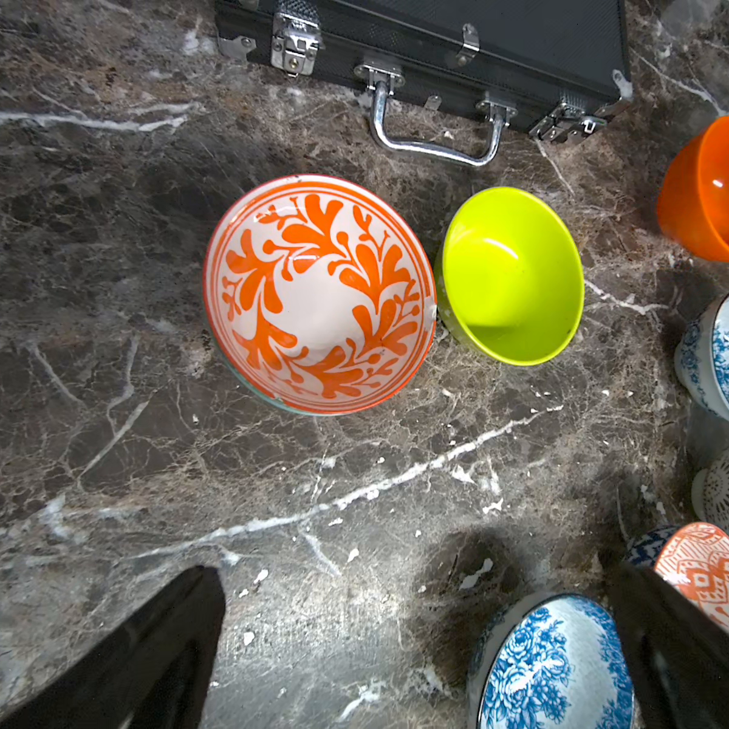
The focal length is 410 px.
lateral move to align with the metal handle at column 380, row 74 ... 2.4cm left
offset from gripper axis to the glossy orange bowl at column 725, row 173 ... 28.1cm right; 5.7cm up
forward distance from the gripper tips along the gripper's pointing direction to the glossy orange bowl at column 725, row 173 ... 33.8cm
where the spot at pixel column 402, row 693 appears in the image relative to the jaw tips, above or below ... below
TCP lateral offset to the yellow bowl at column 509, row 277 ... 7.0cm right
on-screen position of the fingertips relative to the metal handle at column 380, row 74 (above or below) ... below
